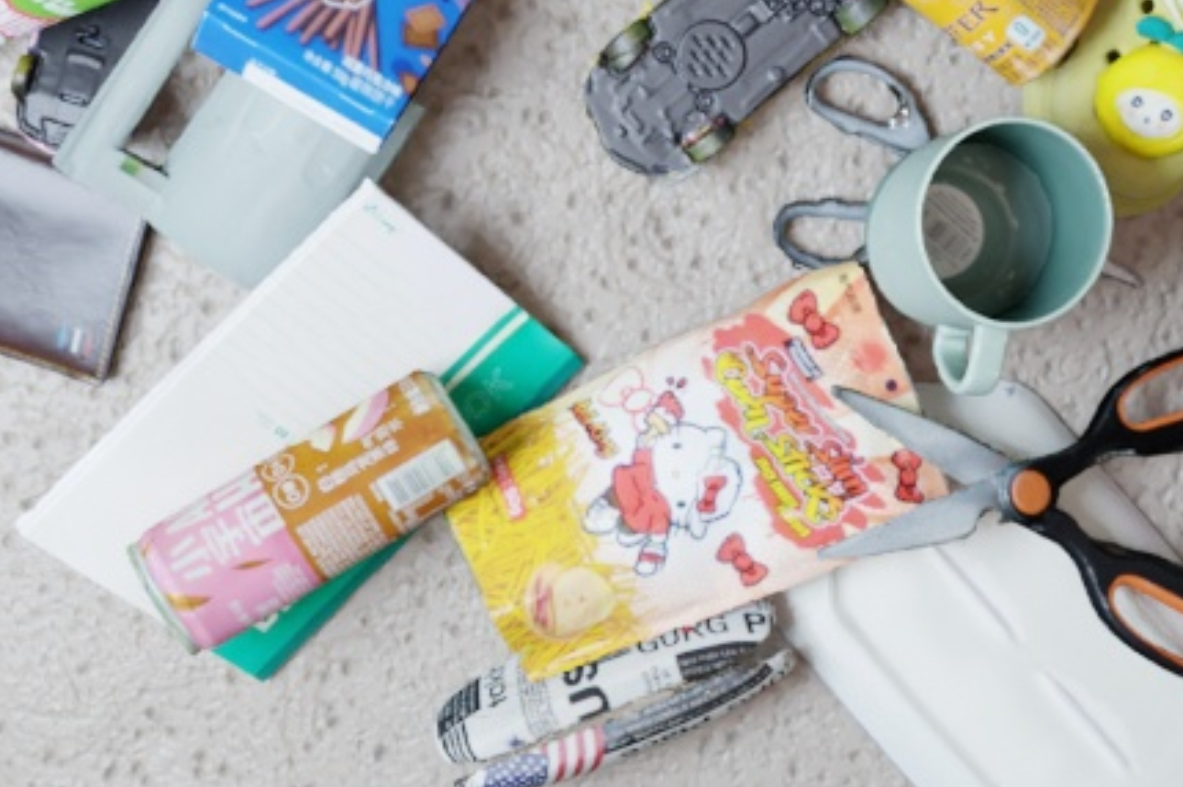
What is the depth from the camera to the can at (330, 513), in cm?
105.7
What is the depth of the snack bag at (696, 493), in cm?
109.8
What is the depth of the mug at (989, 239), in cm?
105.2
